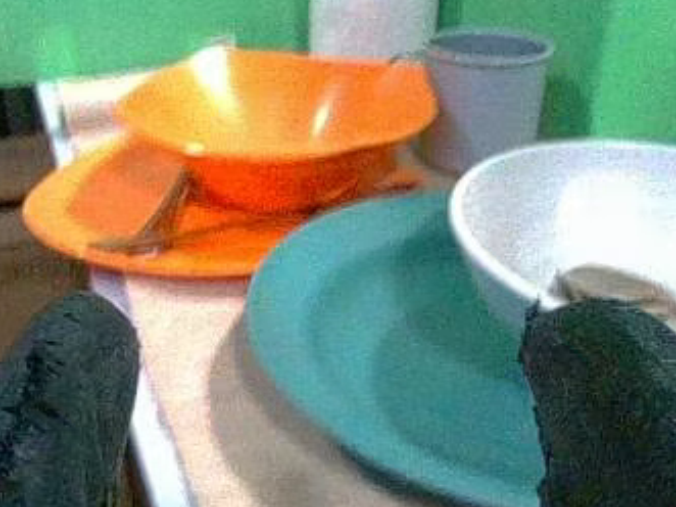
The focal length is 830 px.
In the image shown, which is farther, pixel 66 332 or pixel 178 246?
pixel 178 246

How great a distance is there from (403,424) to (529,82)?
0.956ft

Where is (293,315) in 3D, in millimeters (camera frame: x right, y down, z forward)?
(-19, 27, 348)

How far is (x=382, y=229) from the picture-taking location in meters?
0.423

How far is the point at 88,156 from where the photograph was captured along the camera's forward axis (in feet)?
1.754

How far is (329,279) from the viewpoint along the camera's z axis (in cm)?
38.6

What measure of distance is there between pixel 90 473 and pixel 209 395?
271 mm

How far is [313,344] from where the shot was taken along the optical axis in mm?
340

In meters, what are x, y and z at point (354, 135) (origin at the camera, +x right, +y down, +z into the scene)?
(0.009, -0.075, 0.534)

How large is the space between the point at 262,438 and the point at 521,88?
0.311m

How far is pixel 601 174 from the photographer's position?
15.77 inches

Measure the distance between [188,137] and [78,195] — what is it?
78 millimetres

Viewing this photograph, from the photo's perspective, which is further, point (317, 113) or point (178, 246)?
point (317, 113)

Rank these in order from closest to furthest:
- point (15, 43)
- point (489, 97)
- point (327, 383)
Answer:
point (327, 383)
point (489, 97)
point (15, 43)

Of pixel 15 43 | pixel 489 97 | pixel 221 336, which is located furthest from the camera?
pixel 15 43

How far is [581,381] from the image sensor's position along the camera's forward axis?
3.41 inches

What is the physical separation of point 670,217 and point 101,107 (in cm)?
45.2

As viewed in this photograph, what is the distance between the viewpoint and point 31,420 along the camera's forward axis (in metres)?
0.070

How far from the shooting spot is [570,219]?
39.9 centimetres

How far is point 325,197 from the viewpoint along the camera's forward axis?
1.566ft

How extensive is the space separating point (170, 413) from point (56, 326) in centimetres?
25.4

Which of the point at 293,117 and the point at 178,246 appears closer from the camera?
the point at 178,246

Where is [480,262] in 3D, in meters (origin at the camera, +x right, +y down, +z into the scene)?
(0.052, 0.004, 0.308)
